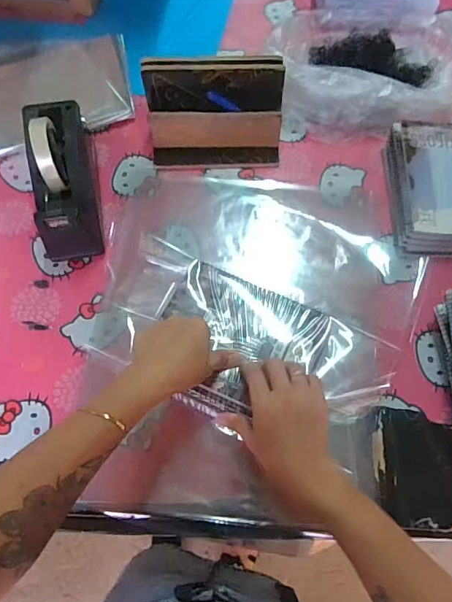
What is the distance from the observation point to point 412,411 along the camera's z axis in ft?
1.802

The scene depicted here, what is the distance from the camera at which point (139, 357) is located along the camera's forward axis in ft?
1.416

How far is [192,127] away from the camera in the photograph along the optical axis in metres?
0.683

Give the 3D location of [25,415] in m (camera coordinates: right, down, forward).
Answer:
(-0.252, 0.146, 0.556)

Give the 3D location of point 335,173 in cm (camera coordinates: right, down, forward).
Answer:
(17.3, -20.0, 70.9)

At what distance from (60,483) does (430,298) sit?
50.9cm

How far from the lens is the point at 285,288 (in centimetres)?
63.2

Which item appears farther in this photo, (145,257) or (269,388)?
(145,257)

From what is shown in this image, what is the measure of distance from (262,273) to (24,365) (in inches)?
13.64

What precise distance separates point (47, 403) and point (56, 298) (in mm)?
147

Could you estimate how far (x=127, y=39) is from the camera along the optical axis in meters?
0.850

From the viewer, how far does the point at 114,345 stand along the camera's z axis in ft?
1.959

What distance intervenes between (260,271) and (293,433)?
0.281m

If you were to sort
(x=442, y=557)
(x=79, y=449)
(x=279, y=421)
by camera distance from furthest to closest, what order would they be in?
1. (x=442, y=557)
2. (x=279, y=421)
3. (x=79, y=449)

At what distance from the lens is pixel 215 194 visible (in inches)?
27.17

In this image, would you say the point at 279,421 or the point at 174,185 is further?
the point at 174,185

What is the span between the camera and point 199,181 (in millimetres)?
702

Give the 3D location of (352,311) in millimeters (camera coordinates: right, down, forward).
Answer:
(177, 16, 611)

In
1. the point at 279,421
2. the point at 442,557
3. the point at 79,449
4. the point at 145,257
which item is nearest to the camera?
the point at 79,449

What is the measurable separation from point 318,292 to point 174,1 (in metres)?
0.658

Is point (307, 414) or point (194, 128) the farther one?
point (194, 128)

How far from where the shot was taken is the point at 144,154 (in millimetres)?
734

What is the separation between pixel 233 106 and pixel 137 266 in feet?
0.924
